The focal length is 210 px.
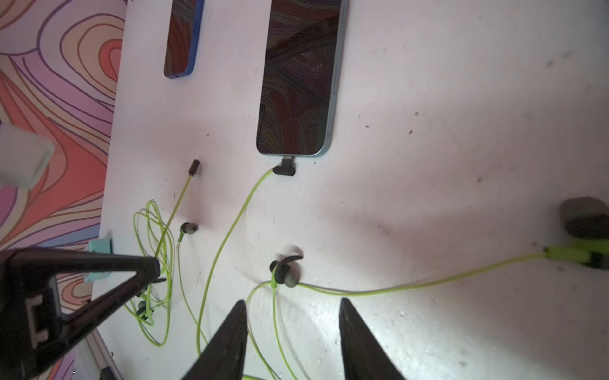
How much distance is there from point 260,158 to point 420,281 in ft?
0.496

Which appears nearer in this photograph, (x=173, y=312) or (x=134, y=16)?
(x=173, y=312)

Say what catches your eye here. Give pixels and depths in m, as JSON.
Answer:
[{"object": "plug", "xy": [284, 169], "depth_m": 0.177}]

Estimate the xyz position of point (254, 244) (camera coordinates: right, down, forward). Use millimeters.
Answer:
(-37, 47, 197)

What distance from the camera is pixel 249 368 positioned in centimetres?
19.0

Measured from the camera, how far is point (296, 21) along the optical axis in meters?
0.179

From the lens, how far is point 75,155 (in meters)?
0.464

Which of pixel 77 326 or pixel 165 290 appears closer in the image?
pixel 77 326

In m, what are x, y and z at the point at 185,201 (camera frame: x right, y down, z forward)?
(-0.139, 0.013, 0.270)

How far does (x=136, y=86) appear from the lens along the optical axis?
1.278ft

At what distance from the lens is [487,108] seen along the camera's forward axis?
0.109 meters

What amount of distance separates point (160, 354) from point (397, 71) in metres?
0.391

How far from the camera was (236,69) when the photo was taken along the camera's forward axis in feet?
0.748

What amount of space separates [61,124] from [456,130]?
0.667 metres

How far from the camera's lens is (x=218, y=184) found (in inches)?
9.17

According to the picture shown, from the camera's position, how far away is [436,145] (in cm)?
12.1

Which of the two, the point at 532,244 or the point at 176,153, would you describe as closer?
the point at 532,244

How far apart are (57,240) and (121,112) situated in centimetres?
29.6
